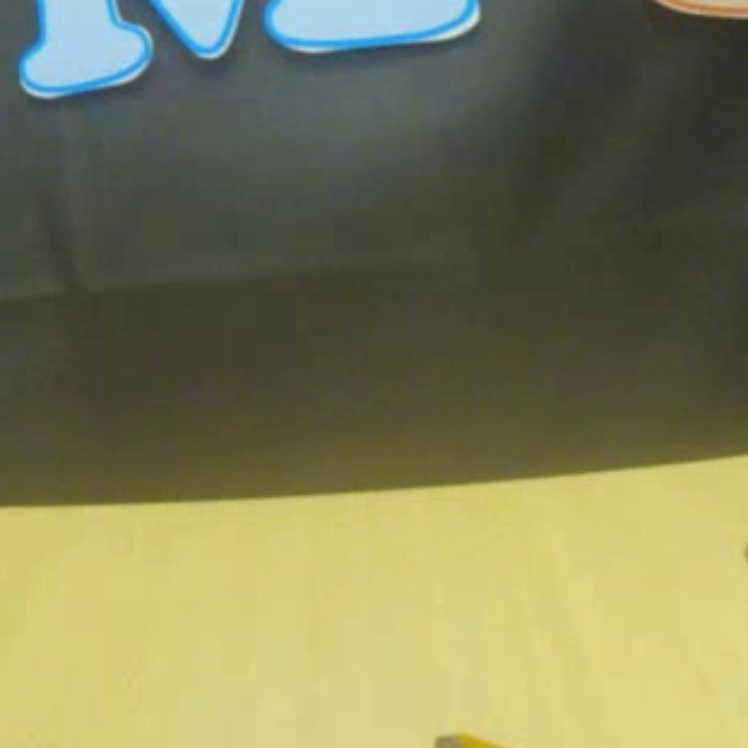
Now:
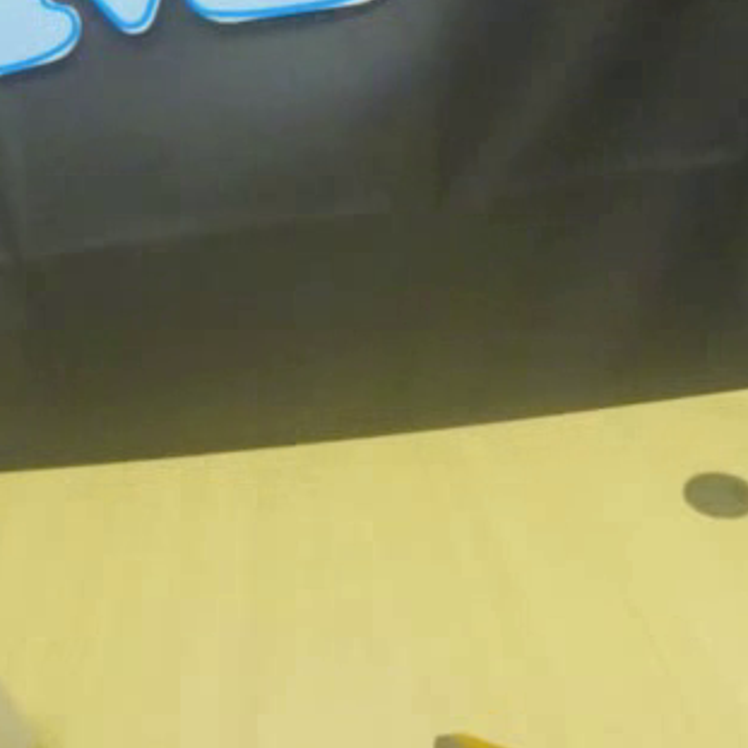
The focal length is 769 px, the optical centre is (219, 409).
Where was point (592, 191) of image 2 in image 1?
[667, 241]
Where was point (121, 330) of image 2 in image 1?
[179, 365]
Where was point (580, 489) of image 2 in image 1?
[643, 547]
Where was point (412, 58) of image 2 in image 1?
[494, 98]
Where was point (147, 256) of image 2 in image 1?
[212, 290]
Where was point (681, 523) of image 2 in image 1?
[742, 584]
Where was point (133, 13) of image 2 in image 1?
[208, 37]
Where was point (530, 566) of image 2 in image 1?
[593, 626]
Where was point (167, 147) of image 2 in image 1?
[238, 179]
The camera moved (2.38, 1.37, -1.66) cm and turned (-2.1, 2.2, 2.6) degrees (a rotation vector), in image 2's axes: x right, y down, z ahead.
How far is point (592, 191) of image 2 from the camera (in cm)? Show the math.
Match in image 1: (667, 241)
Lens distortion: too large to triangulate
Estimated depth ≈ 50.5 cm
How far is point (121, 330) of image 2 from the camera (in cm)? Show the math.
Match in image 1: (179, 365)
Lens distortion: too large to triangulate
Estimated depth ≈ 63.0 cm
